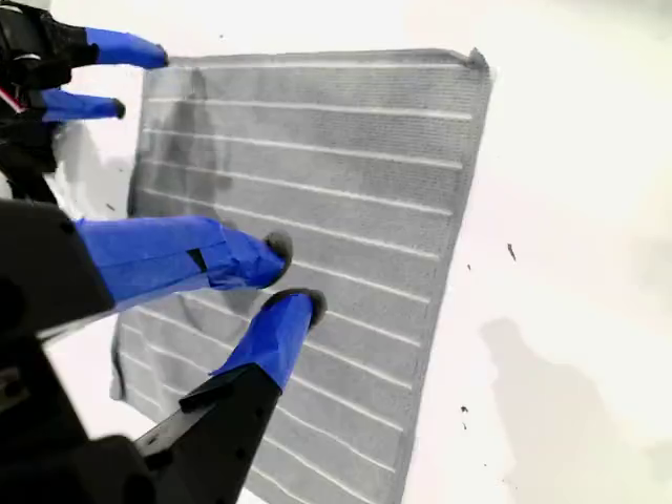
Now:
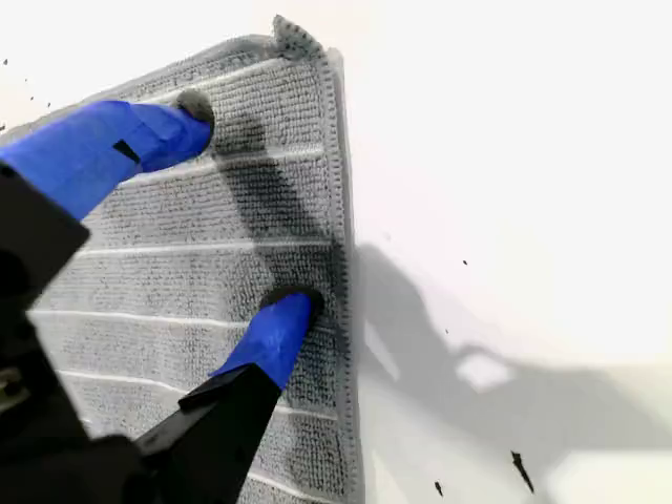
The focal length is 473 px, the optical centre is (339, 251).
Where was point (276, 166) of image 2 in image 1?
[426, 121]
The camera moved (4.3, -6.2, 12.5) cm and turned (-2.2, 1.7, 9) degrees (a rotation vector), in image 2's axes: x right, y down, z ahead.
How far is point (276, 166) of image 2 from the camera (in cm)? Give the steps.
Match in image 1: (426, 121)
Lens distortion: small
Without the rotation = (426, 121) rotated by (2.2, -1.7, -9) degrees = (390, 91)
Shift in x = 390 - 276 = 114 px
Pixels from centre = 390 - 339 = 51 px
Depth = (focal length × move right - pixels from centre × move ahead) / shift = (473 × 4.3 - 51 × 12.5) / 114 = (2033.9 - 637.5) / 114 = 1396.4 / 114 = 12.2 cm
